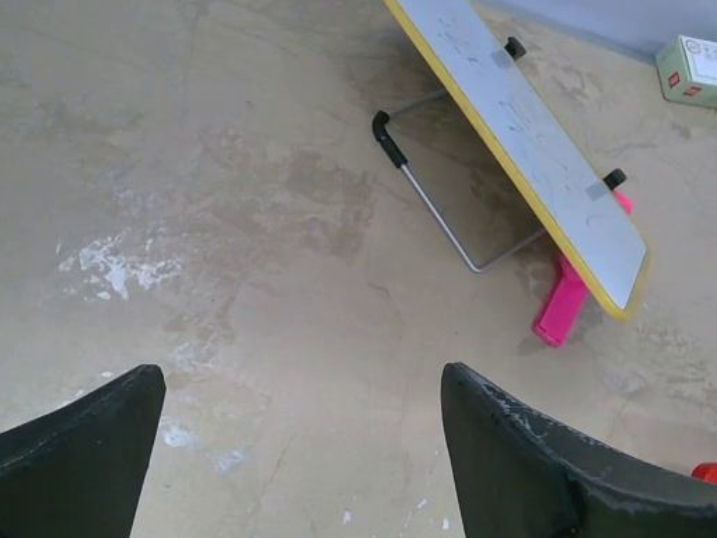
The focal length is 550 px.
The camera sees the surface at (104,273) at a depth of 35.9 centimetres.
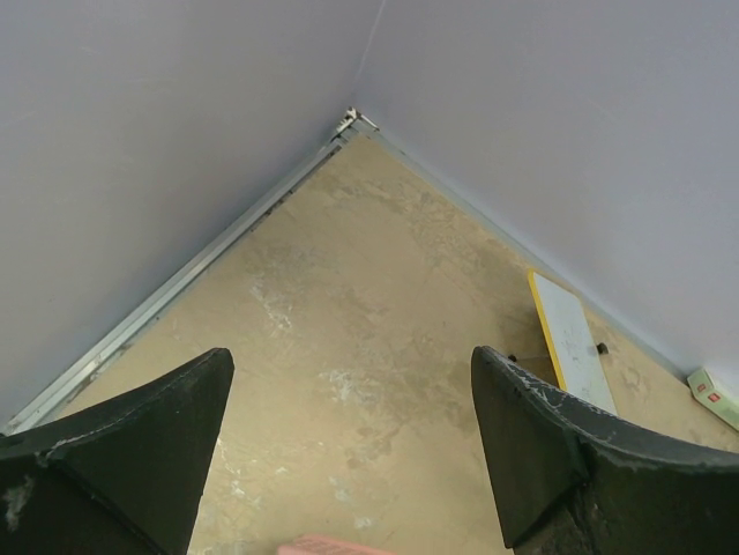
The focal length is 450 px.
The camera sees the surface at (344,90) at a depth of 67.0 centimetres.
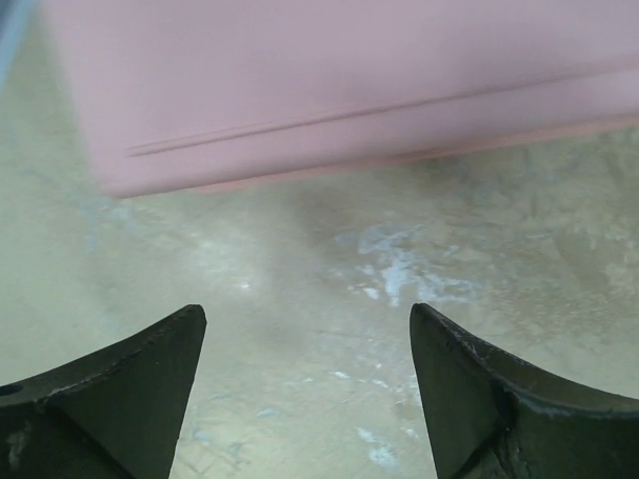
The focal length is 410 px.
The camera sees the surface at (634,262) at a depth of 19.8 centimetres.
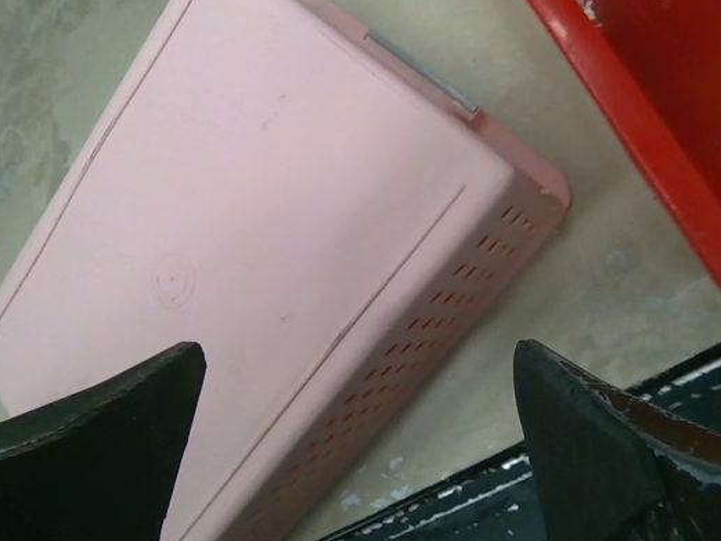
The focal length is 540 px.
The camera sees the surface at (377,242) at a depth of 20.5 centimetres.
